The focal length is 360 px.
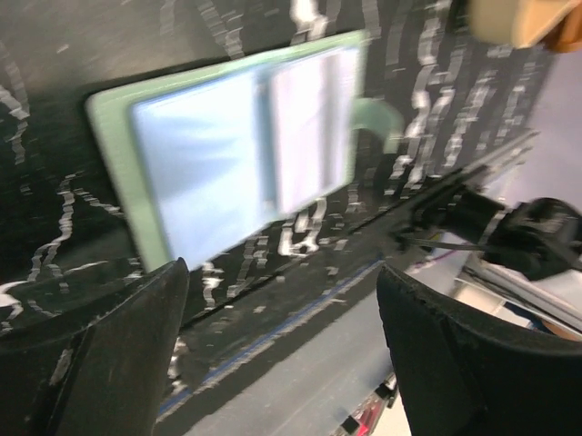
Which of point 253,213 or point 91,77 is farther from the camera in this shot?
point 253,213

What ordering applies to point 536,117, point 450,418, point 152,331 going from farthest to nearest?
point 536,117 > point 152,331 > point 450,418

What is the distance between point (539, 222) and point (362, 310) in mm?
219

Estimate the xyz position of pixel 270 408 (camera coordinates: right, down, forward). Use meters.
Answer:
(-0.016, 0.210, 0.397)

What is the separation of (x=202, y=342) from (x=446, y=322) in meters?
0.205

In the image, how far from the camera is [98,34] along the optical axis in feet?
0.400

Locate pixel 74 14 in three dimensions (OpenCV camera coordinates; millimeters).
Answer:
(-69, -67, 115)

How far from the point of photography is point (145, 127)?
146mm

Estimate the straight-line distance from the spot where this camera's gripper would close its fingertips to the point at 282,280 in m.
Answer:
0.139

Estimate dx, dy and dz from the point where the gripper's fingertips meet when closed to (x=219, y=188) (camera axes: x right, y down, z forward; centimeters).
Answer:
(-3.2, -3.6, 3.6)

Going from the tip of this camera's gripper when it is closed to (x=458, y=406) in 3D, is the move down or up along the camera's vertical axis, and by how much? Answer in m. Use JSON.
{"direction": "down", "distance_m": 0.022}

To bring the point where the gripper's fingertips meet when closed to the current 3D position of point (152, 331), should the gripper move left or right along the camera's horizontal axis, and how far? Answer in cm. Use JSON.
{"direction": "left", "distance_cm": 3.9}

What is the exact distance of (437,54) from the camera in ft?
0.919

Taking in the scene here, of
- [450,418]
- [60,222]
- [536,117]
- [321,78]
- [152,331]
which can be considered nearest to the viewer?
[450,418]

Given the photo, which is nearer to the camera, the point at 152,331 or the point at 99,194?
the point at 152,331

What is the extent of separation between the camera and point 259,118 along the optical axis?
178 millimetres

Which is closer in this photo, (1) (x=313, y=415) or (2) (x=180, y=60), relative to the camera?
(2) (x=180, y=60)

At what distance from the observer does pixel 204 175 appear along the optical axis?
17.6cm

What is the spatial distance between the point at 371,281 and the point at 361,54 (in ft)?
0.876

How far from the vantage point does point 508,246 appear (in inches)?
15.46

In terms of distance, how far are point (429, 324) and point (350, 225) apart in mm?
229

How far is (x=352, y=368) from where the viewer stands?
1.817 feet

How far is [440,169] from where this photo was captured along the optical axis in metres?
0.403

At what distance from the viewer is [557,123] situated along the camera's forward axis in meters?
0.587

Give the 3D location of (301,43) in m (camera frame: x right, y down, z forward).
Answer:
(0.009, -0.092, 0.183)

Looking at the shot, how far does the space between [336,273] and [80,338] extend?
11.51 inches

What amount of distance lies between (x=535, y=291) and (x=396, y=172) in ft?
1.748
